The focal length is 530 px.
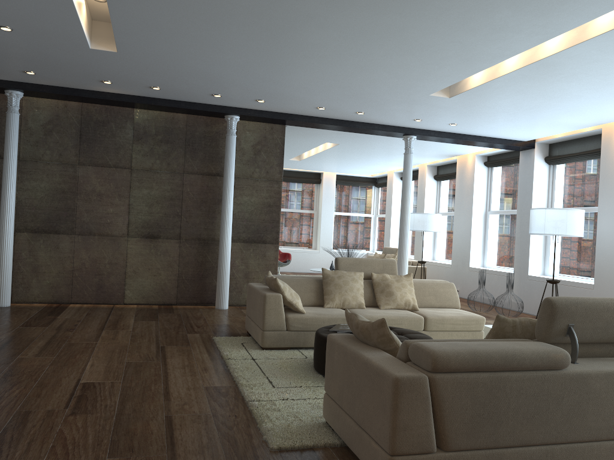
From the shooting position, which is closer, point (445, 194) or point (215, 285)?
point (215, 285)

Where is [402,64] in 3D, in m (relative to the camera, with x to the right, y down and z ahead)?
(0.98, -1.70, 5.45)

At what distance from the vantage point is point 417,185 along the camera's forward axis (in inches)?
558

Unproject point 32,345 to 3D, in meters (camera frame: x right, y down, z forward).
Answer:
(-2.62, 1.10, 5.08)

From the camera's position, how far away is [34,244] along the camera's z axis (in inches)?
295

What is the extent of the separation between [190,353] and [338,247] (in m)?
11.4

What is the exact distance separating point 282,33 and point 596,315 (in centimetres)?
343

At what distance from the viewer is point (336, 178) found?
16.2m

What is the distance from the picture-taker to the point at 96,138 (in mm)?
7687

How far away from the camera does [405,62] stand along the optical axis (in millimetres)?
5394

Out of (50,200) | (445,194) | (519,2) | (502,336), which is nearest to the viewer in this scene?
(502,336)

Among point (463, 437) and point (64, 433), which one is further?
point (64, 433)

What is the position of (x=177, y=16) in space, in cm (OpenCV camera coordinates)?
(-110, -182, 452)

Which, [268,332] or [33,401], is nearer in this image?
[33,401]

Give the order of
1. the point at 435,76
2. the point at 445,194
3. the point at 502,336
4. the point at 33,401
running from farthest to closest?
the point at 445,194 > the point at 435,76 > the point at 33,401 > the point at 502,336

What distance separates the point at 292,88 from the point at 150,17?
2379mm

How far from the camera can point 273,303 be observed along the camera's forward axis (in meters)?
5.32

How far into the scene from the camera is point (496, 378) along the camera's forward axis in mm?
2604

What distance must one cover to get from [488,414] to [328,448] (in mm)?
947

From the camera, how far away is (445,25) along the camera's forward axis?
4400mm

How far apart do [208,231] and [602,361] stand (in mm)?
6107

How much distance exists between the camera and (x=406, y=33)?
15.1 ft

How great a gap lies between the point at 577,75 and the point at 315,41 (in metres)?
2.78
